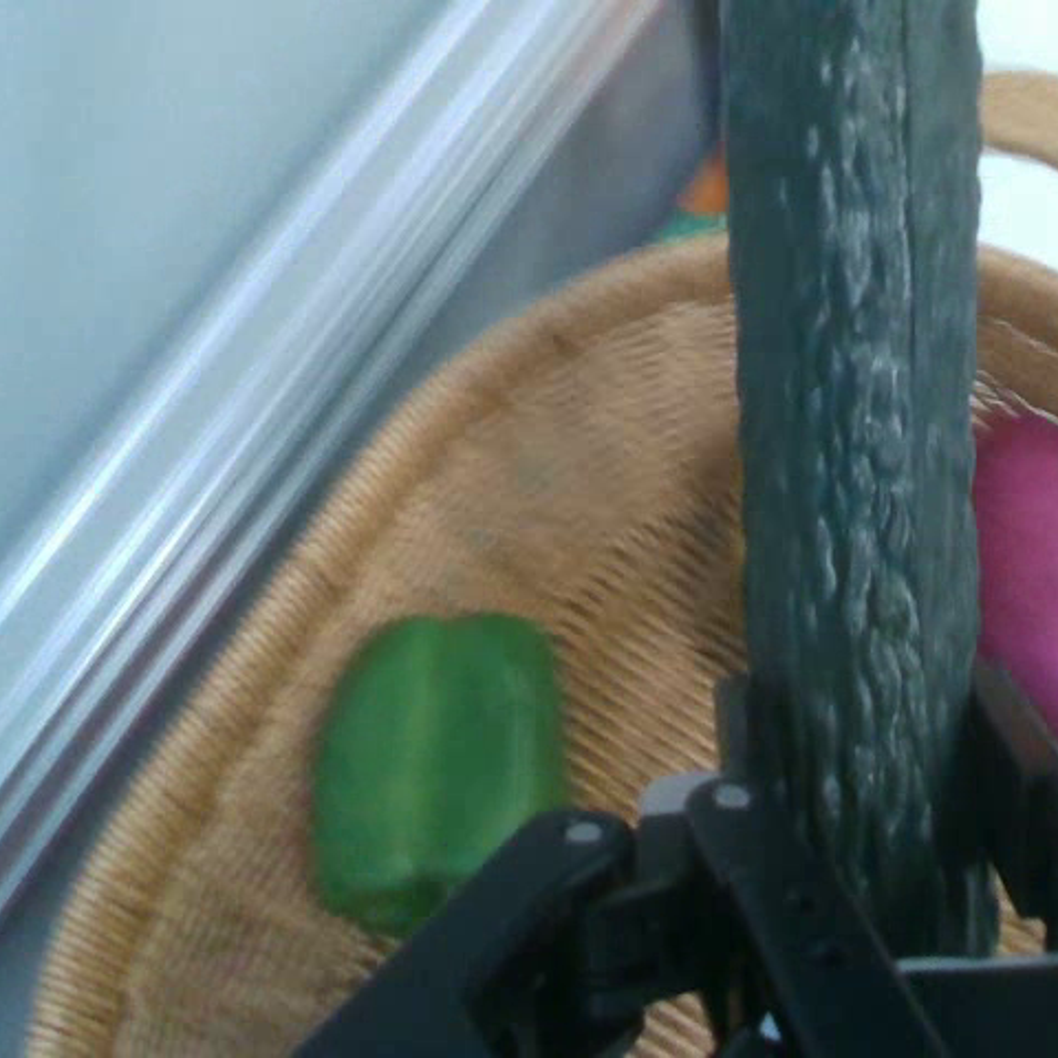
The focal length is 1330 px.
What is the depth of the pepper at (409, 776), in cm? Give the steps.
Actual span ≈ 6.4 cm
Endpoints: (314, 781), (565, 768)
Span in the image = sqrt((565 - 314)^2 + (781 - 768)^2) = 251 px
Distance from the camera = focal length * actual span / span in the image = 1330 * 6.4 / 251 = 33.9 cm
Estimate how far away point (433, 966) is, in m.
0.113
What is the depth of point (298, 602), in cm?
35.6
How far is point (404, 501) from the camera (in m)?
0.370
